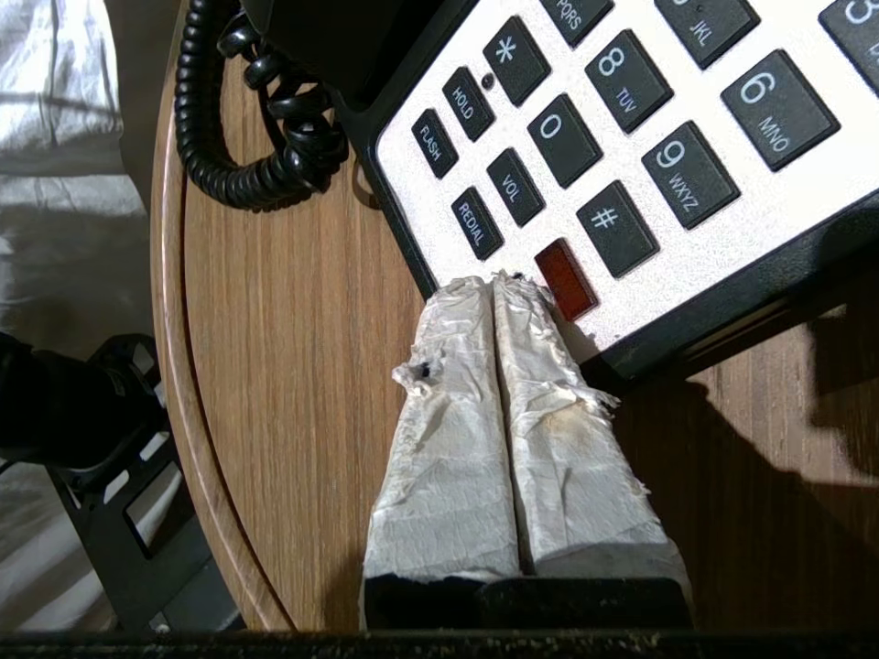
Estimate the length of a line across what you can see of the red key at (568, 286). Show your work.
Actual size ≈ 1.5 cm
Opposite edges: (547, 247), (583, 313)
Size in the image = √((583 - 547)² + (313 - 247)²) = 75 px
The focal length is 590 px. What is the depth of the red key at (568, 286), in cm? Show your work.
Distance = focal length · actual size / size in the image = 590 · 1.5 / 75 = 11.8 cm
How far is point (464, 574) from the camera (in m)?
0.070
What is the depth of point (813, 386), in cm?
12.5
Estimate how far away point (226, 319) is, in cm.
24.9
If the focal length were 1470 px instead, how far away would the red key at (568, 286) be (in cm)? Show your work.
Distance = focal length · actual size / size in the image = 1470 · 1.5 / 75 = 29.4 cm
